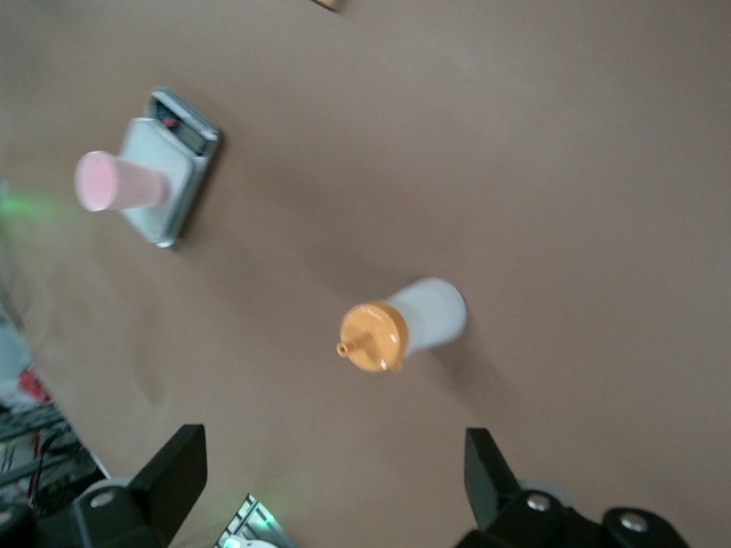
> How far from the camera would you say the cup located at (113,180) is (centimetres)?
55.3
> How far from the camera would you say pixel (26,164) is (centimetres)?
87.5
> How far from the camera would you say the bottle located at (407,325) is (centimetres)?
35.9
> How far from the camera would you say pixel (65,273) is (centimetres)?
83.6
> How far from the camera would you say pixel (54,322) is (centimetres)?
86.6
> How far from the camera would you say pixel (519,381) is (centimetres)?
45.3
